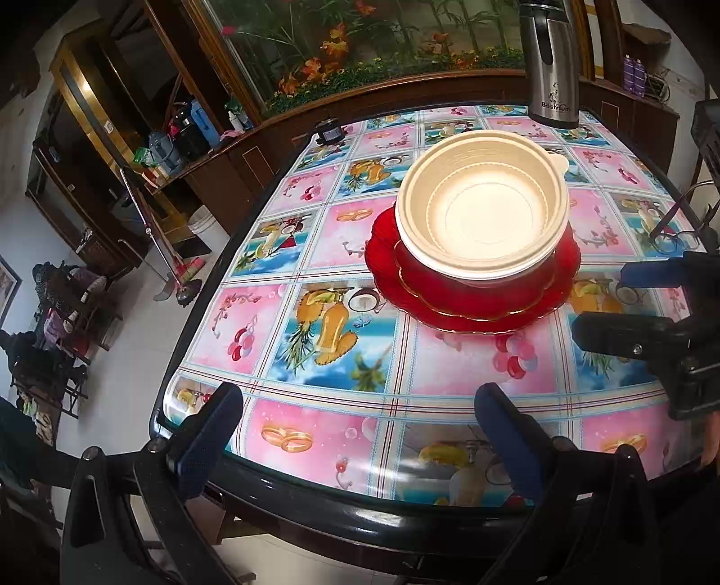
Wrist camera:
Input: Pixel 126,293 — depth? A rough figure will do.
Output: Approximately 2.50 meters.
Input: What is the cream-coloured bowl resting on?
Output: Red plates
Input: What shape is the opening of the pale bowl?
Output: Round
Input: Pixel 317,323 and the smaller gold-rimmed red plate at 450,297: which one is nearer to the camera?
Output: The smaller gold-rimmed red plate at 450,297 is the nearer one.
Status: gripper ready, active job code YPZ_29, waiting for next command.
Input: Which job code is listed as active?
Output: YPZ_29
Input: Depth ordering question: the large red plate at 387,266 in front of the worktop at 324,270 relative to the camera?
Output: Yes
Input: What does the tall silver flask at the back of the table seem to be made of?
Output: Metal, with black plastic parts
